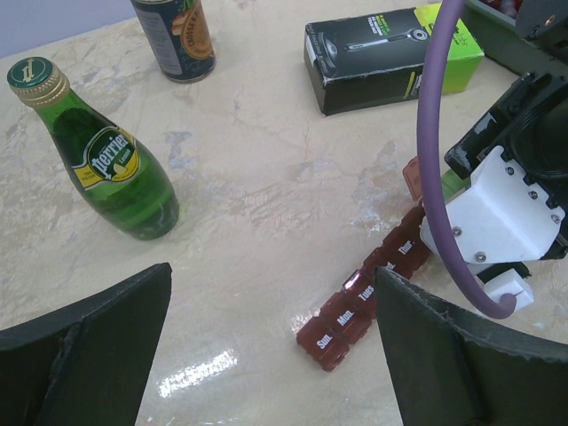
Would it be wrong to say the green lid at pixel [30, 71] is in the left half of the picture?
No.
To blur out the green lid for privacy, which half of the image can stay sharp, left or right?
Right.
